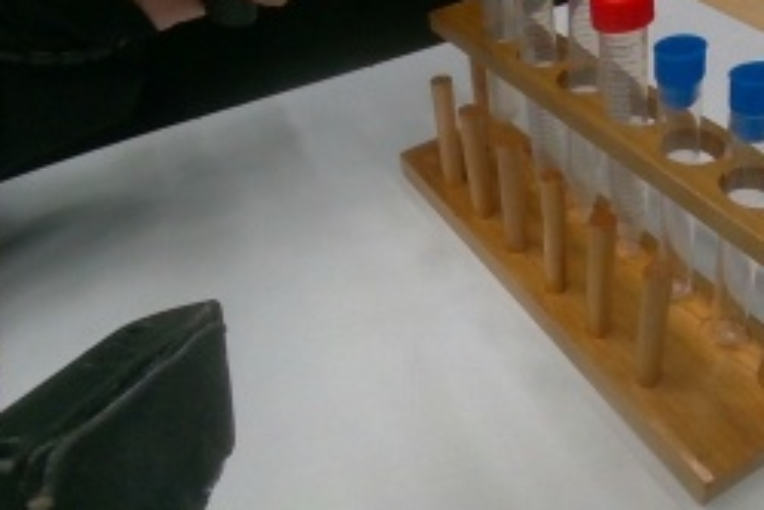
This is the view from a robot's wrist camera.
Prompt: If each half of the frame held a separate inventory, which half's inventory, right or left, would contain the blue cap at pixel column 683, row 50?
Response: right

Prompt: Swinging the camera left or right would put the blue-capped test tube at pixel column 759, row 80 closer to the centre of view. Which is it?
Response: right

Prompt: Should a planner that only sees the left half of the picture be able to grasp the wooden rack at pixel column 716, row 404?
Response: no

